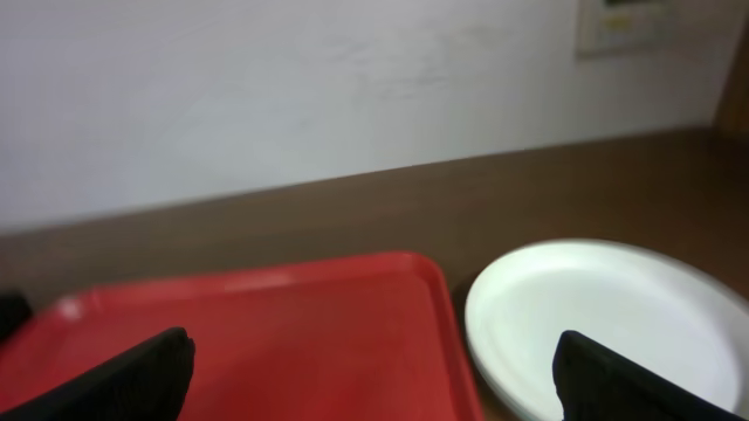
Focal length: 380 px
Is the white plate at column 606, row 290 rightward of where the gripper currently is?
Yes.
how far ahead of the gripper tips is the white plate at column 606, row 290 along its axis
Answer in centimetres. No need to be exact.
Roughly 19 centimetres ahead of the tips.
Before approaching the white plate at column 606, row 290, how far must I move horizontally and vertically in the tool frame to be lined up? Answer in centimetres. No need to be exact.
Move the gripper 20 centimetres right and 12 centimetres down.
